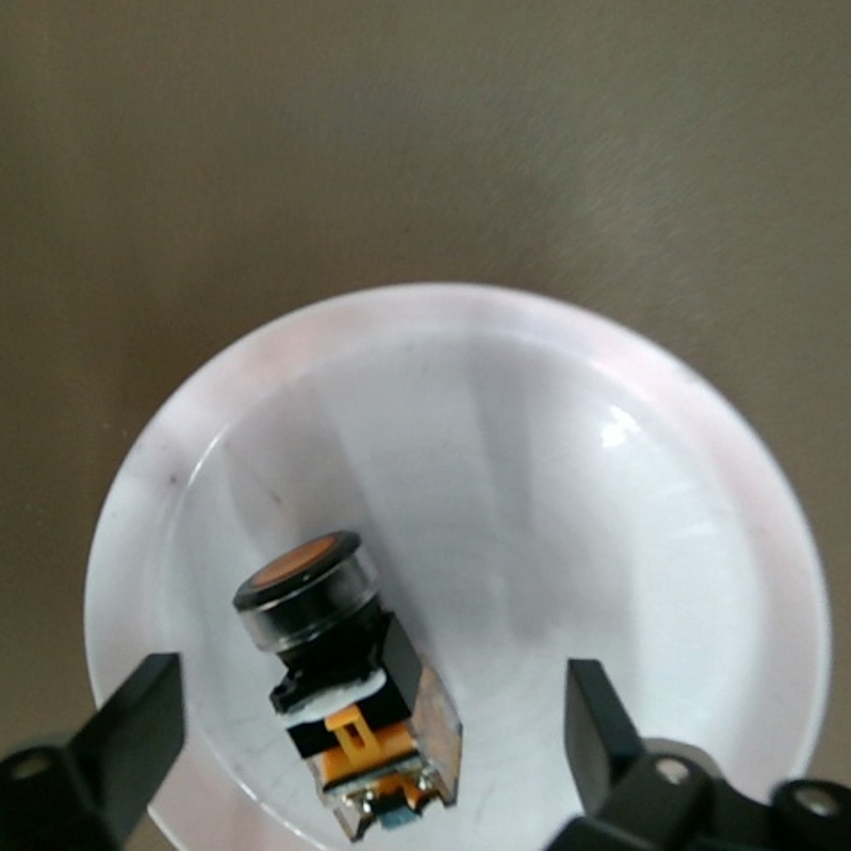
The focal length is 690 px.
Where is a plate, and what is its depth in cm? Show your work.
Pixel: (557, 497)
Edges: (89, 567), (819, 567)
Size in pixels = 819 - 89 = 730 px
Real size ~ 17.9 cm
Depth = focal length * real size / size in pixels = 690 * 17.9 / 730 = 16.9 cm
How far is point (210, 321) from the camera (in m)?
0.180
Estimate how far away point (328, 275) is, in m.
0.175
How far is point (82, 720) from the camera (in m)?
0.205
